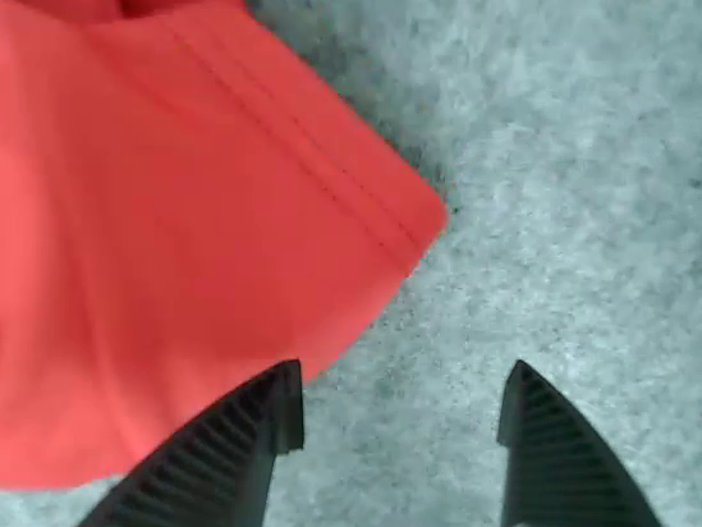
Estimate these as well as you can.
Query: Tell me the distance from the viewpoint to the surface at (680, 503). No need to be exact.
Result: 19 centimeters.
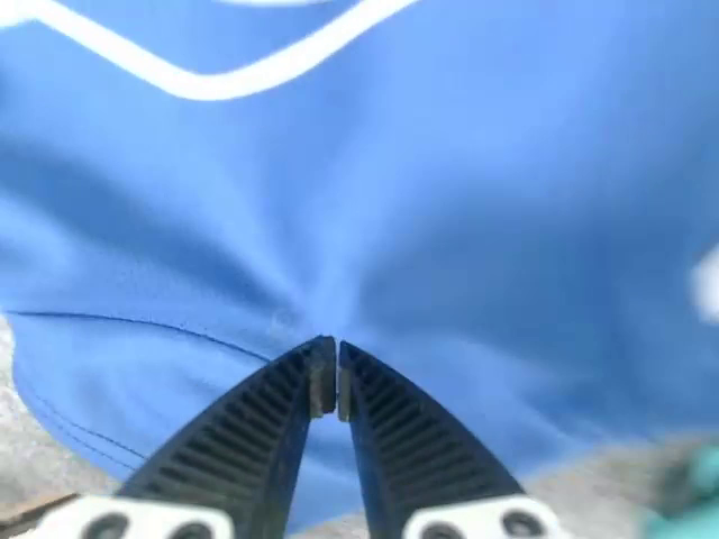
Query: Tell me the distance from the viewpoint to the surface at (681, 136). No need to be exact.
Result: 11 centimeters.
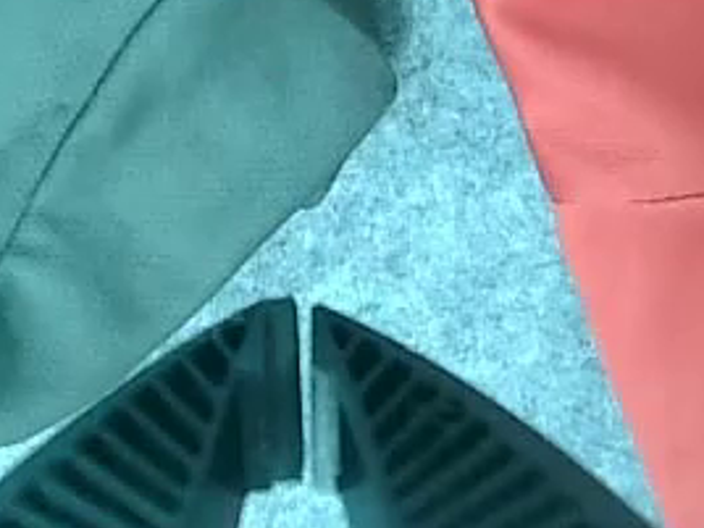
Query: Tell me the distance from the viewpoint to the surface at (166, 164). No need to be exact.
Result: 19 centimeters.
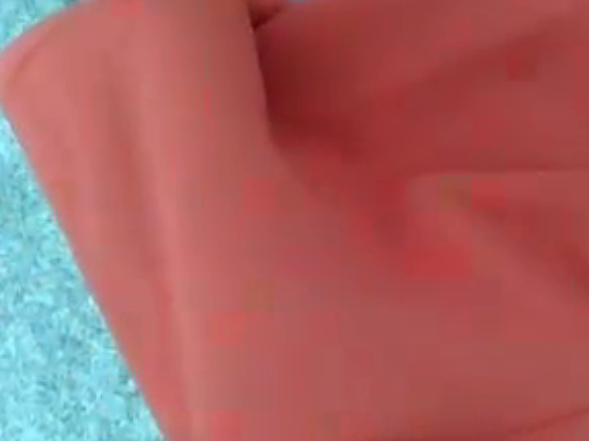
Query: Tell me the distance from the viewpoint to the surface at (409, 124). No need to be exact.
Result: 16 centimeters.
